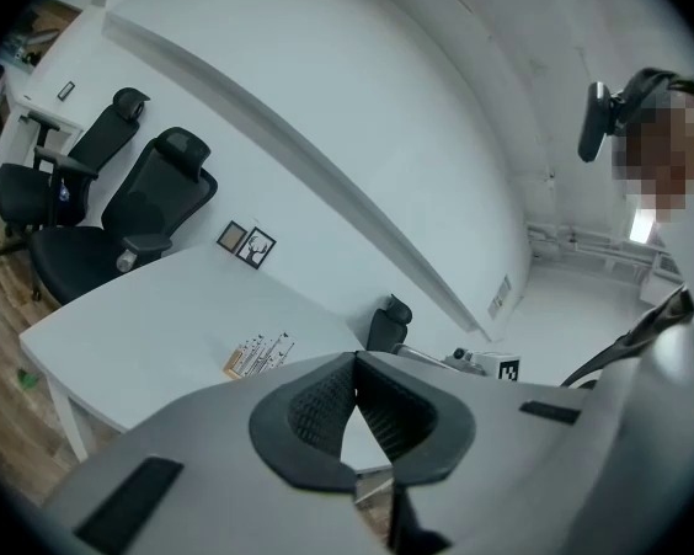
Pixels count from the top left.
Q: what depth is the card holder seen at x=259, y=353 at
Use m. Answer in a sentence.
A: The z-distance from the camera to the card holder seen at x=259, y=353 is 0.346 m.
Q: What distance is there between the card holder seen at x=259, y=353 and point x=236, y=144? Use m. Answer in a sentence.
A: A straight line from the card holder seen at x=259, y=353 to point x=236, y=144 would be 1.059 m long.
Q: Let me know the depth of point x=251, y=356. Use m. Answer in a sentence.
A: The estimated depth of point x=251, y=356 from the camera is 0.340 m.
Q: Pick the farther one: point x=236, y=144 or point x=507, y=346. Answer in a sentence.
A: Between point x=236, y=144 and point x=507, y=346, the greater distance from the camera belongs to point x=507, y=346.
Q: Camera distance of point x=433, y=352? Use m. Answer in a sentence.
A: From the lens, point x=433, y=352 is about 1.895 m away.
Q: Find the distance between point x=469, y=124 and the camera. Use m. Answer in a sentence.
A: The picture puts point x=469, y=124 at a depth of 1.117 m.
Q: I want to know how far point x=329, y=229 is from the camera. Use m. Answer in a sentence.
A: The distance between the lens and point x=329, y=229 is 1.119 m.
Q: Estimate depth: point x=302, y=304. Use m. Answer in a sentence.
A: The camera is separated from point x=302, y=304 by 1.031 m.
